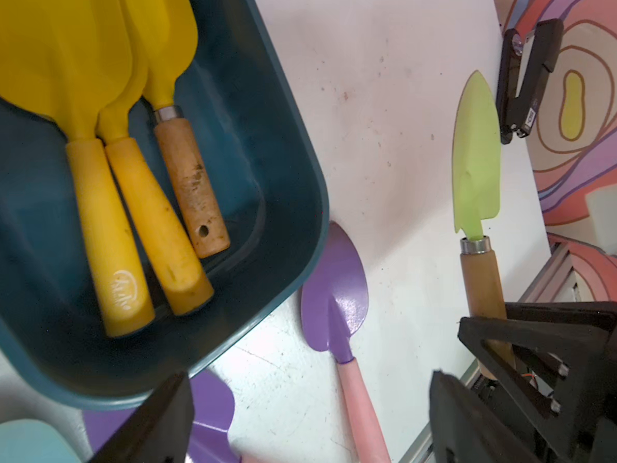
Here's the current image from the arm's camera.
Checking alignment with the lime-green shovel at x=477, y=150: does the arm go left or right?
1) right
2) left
1
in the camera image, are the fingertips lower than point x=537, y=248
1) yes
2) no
1
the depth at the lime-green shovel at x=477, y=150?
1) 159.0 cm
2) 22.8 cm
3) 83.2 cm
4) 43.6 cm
2
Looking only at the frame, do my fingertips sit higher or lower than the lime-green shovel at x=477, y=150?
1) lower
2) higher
1
